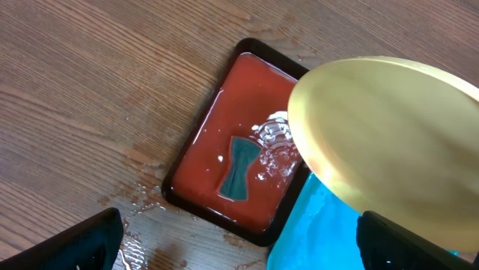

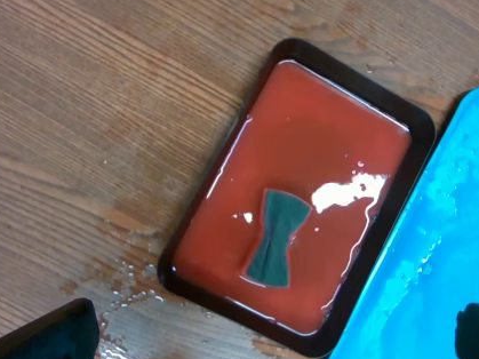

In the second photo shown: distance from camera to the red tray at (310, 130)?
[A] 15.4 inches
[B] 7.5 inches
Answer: A
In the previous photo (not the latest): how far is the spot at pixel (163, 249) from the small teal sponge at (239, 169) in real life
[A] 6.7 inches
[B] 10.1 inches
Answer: A
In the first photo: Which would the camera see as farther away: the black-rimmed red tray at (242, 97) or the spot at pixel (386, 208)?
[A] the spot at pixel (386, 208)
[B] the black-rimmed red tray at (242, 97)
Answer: B
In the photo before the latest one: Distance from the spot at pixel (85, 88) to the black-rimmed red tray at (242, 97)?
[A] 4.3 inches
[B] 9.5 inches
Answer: B
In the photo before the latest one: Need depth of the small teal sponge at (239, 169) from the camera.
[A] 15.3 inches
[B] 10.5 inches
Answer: A
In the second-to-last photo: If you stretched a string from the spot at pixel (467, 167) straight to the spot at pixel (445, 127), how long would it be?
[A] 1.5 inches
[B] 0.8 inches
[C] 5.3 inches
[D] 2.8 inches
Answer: A
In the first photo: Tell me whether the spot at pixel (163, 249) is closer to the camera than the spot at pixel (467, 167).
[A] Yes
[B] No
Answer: B
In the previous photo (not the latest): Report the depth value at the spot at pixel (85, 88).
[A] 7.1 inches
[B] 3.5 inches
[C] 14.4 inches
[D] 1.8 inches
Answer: C
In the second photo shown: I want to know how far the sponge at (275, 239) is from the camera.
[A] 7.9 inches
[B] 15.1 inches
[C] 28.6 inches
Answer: B
